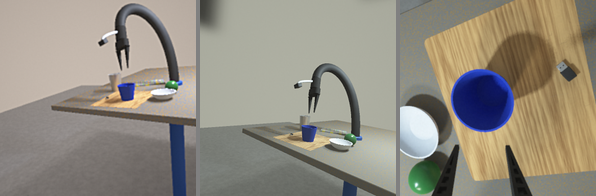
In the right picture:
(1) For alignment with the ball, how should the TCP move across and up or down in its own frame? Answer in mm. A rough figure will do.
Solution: left 115 mm, down 177 mm
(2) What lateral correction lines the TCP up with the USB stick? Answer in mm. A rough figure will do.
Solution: right 131 mm
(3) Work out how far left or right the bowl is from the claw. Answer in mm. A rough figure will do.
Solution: left 154 mm
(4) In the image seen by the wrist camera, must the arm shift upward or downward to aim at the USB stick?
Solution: up
